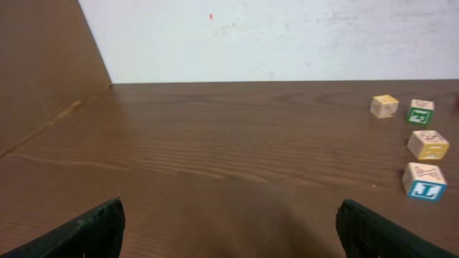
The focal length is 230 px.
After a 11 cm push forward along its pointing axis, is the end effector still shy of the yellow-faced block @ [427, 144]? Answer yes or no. Yes
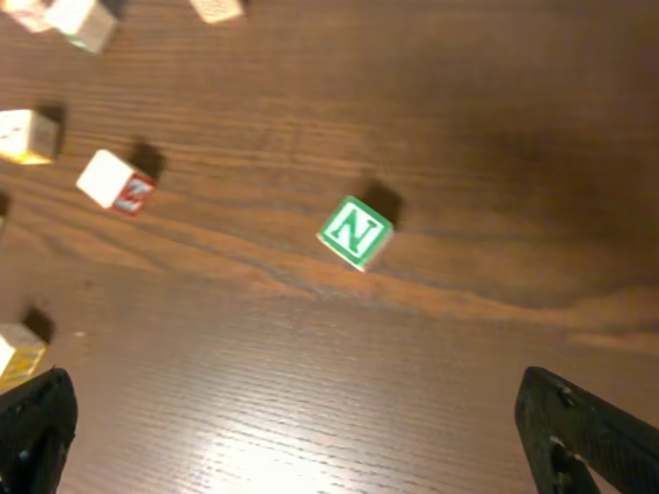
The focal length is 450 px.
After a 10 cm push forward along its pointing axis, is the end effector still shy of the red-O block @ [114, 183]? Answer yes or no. Yes
